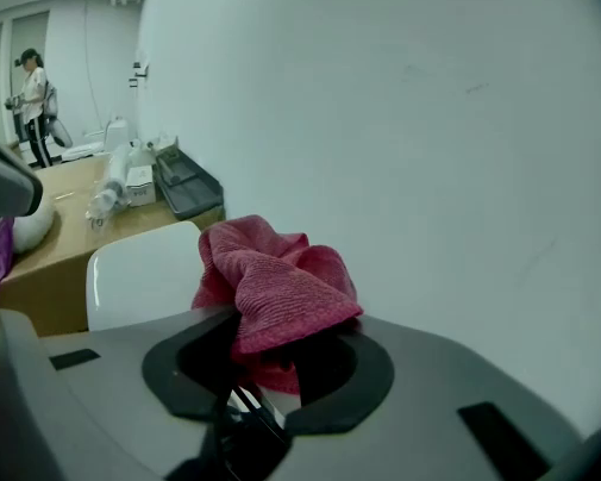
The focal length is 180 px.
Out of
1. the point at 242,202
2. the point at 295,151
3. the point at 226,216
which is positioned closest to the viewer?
the point at 295,151

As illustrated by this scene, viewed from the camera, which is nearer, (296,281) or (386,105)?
(296,281)

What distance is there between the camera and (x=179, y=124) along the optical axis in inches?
15.10

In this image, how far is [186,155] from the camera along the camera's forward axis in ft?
1.269

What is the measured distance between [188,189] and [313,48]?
361mm

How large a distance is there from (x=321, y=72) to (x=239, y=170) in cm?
18.6

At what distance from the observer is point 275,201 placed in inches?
9.03

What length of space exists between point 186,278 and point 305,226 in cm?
13.5

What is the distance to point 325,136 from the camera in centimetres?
15.2

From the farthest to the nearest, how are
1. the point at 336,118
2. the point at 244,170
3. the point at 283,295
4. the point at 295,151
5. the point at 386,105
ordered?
the point at 244,170, the point at 295,151, the point at 336,118, the point at 386,105, the point at 283,295

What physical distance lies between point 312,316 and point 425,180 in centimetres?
12.0

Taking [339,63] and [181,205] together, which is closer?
[339,63]

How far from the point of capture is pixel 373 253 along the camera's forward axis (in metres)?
0.166

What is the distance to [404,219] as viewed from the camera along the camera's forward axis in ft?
0.451

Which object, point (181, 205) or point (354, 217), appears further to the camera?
point (181, 205)

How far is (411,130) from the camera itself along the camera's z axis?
0.108m

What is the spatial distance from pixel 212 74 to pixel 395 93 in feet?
1.060

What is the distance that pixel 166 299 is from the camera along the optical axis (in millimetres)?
116

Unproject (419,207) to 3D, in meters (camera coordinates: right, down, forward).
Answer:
(0.092, -0.022, 0.127)

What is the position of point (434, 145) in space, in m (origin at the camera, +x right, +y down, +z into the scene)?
(0.097, -0.062, 0.103)

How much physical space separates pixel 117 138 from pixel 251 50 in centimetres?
179.8

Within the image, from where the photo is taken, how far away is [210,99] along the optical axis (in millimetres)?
249

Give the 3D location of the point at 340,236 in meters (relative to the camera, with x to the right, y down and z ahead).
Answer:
(0.041, -0.004, 0.183)
